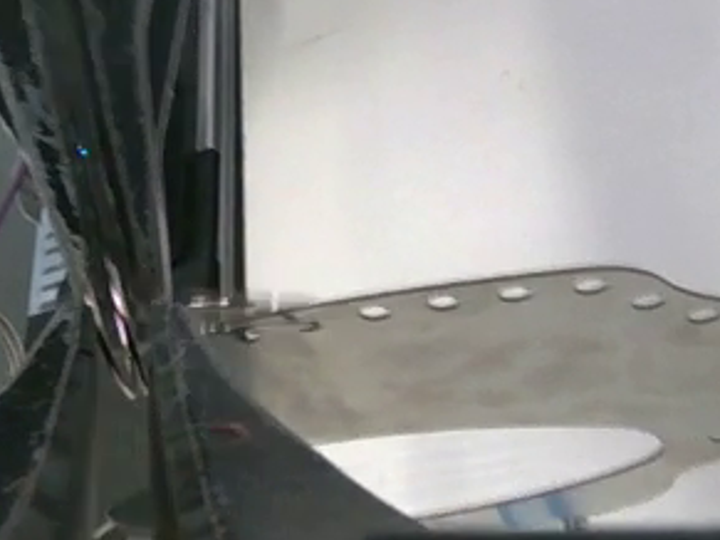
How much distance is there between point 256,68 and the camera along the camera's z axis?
1.859ft

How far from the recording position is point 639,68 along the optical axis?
0.453 m

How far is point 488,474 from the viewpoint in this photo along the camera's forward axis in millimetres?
411

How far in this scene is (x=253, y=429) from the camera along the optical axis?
98mm

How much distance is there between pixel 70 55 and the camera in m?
0.145

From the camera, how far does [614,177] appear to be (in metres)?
0.440

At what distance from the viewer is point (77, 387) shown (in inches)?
4.56

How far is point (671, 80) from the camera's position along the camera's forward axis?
1.455 ft

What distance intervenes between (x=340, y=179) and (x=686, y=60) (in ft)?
0.506

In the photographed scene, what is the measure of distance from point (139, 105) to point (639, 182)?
31.5 centimetres

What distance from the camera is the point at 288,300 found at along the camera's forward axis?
491 millimetres

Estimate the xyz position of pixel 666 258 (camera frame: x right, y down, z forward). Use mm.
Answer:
(107, -5, 417)

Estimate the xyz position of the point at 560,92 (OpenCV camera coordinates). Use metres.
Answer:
(0.080, -0.074, 0.466)

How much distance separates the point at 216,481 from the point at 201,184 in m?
0.475

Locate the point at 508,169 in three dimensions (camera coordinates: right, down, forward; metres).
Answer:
(0.059, -0.042, 0.465)
